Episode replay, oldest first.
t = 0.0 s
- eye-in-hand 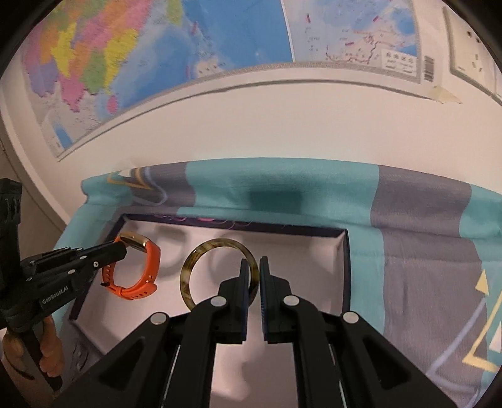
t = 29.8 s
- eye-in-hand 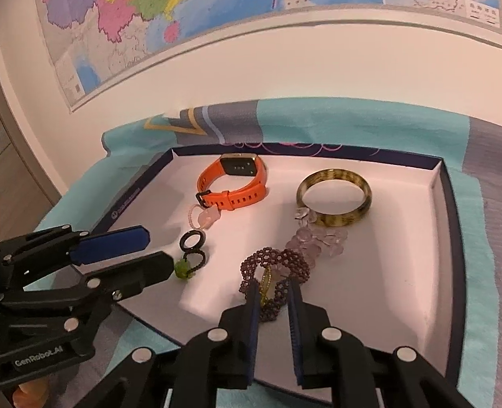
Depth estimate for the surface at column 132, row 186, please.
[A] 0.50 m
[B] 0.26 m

B

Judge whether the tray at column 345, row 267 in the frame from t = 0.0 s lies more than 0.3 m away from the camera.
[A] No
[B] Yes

A

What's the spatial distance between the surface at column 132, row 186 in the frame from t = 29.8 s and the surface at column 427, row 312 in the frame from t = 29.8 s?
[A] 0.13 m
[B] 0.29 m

B

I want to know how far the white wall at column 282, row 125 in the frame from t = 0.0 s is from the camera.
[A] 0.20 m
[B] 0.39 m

A

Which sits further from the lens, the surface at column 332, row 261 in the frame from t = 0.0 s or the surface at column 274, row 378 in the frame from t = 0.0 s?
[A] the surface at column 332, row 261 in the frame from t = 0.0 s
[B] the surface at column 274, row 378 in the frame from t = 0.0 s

A

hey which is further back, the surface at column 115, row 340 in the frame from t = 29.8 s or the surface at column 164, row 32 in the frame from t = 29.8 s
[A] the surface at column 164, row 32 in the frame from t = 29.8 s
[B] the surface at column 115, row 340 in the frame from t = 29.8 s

A

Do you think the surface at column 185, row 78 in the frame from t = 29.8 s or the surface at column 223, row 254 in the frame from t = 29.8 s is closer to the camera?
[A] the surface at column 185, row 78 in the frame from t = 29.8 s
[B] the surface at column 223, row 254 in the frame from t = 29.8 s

B

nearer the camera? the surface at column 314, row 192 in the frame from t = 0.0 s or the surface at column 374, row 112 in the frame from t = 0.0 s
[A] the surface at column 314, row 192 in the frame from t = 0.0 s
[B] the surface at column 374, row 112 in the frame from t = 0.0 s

B

